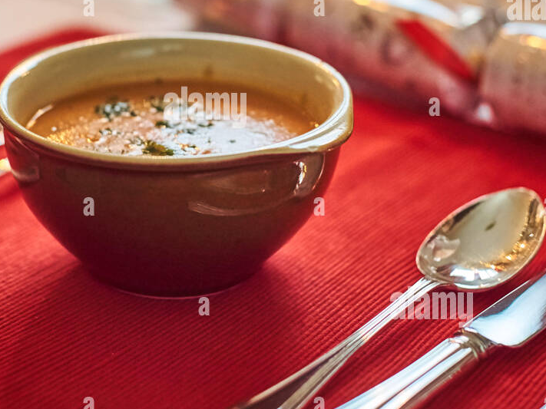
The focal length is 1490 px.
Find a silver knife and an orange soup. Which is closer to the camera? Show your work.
Silver knife: pixel (484, 335), depth: about 52.3 cm
Orange soup: pixel (170, 119), depth: about 58.4 cm
Comparison: 52.3 < 58.4
Closer: silver knife
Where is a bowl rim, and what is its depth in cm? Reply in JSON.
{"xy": [281, 148], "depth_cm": 51.1}
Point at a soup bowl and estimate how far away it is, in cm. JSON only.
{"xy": [175, 191], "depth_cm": 50.9}
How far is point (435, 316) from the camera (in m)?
0.549
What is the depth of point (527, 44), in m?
0.688
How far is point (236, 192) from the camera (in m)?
0.514
